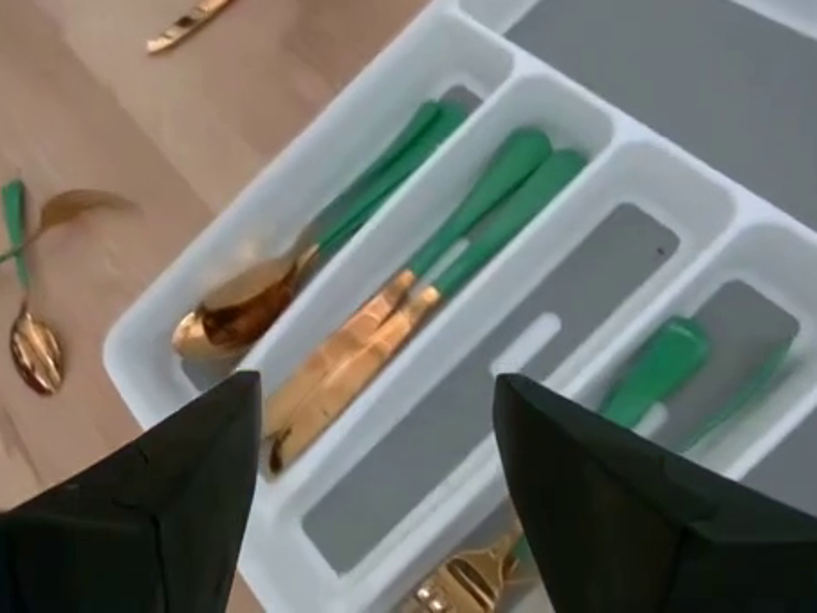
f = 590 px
Query: Should the end effector go left or right so it's aligned with the spoon at (76, 201)?
Result: left
Query: Compute the displacement from the fingertips to the teal handle at (536, 188) in the end-effector frame. I need it in cm.
Result: 9.7 to the right, 0.0 up, 20.1 forward
Query: From the tips of the fingers, how far forward along the approach axis is the spoon at (76, 201) in cm?
Result: 30.3
